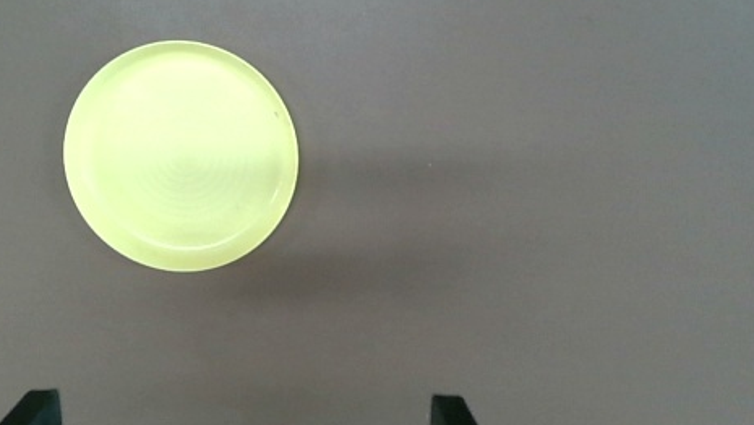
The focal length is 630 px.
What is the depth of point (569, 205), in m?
0.523
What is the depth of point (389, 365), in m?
0.549
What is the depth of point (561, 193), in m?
0.521
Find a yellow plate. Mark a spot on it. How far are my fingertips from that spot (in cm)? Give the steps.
Where the fingertips would meet: pixel (251, 407), depth ≈ 16.4 cm
Yellow plate: pixel (182, 153), depth ≈ 51.0 cm
Ahead = object depth − fingertip depth = 51.0 − 16.4 = 34.6 cm
Right of the fingertips ≈ -7.9 cm
Down from the fingertips ≈ -8.1 cm
Total distance = √(ahead² + right² + down²) = √(34.6² + (-7.9)² + (-8.1)²) = 36.4 cm
